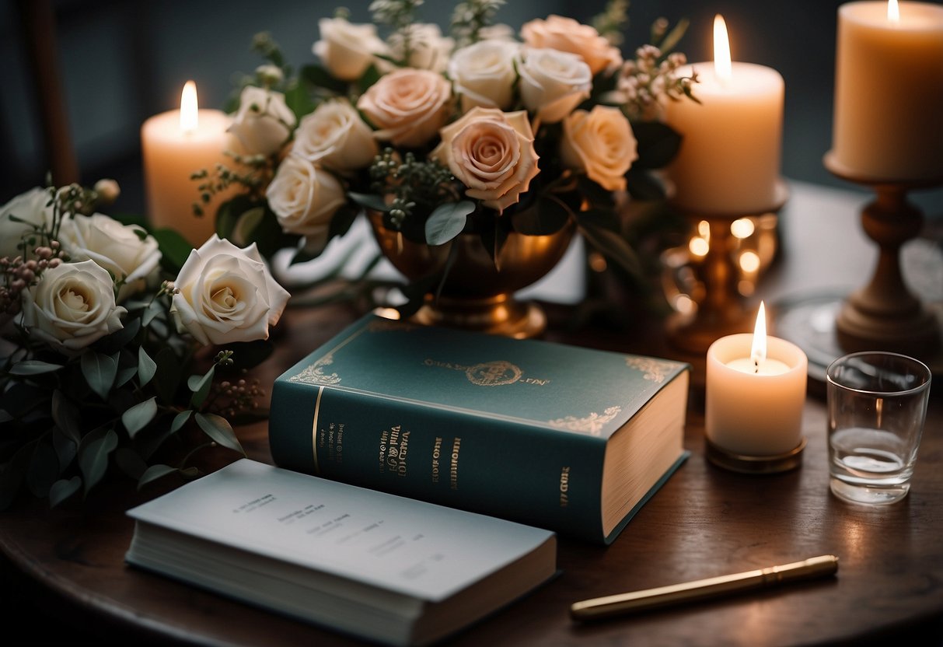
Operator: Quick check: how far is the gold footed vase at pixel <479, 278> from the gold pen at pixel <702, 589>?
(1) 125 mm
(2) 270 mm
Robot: (2)
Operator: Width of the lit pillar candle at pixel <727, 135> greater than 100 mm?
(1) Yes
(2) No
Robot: (2)
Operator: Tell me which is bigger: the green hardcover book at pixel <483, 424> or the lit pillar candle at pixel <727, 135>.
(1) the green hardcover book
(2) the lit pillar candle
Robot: (1)
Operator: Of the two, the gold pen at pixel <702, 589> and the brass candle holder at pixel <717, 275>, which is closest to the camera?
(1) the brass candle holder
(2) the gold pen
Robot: (2)
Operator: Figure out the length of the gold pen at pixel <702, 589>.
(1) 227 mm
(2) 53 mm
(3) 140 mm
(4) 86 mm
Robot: (3)
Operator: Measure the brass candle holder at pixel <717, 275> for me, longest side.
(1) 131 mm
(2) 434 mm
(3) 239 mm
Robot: (1)
